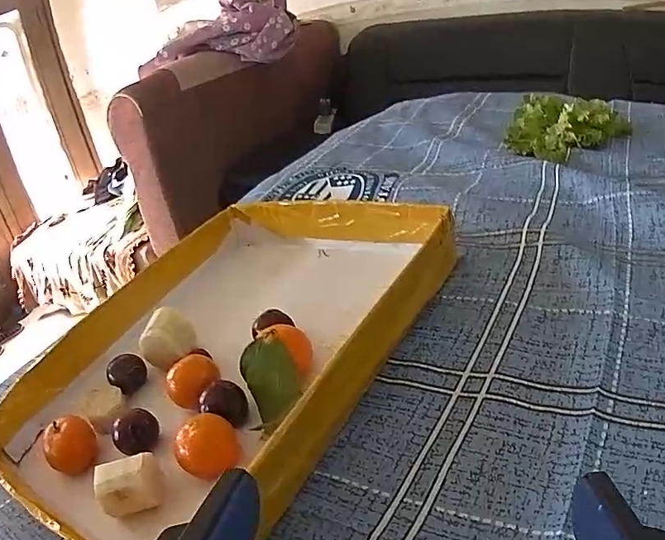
Question: Find the distance between the spot at pixel (532, 53) and the camera.
(A) 139 cm
(B) 266 cm
Answer: A

Question: From where this photo was taken, how far away is the spot at pixel (72, 48)?
(A) 641 cm
(B) 287 cm
(C) 429 cm
Answer: B

Question: does the spot at pixel (295, 426) sit closer to the lens than the spot at pixel (378, 218) does
(A) No
(B) Yes
Answer: B

Question: what depth is the spot at pixel (337, 52) at
(A) 20 cm
(B) 42 cm
(C) 90 cm
(D) 191 cm
Answer: D

Question: How far is the spot at pixel (309, 59) from where the picture was taken?
(A) 108 cm
(B) 279 cm
(C) 174 cm
(D) 67 cm
Answer: C

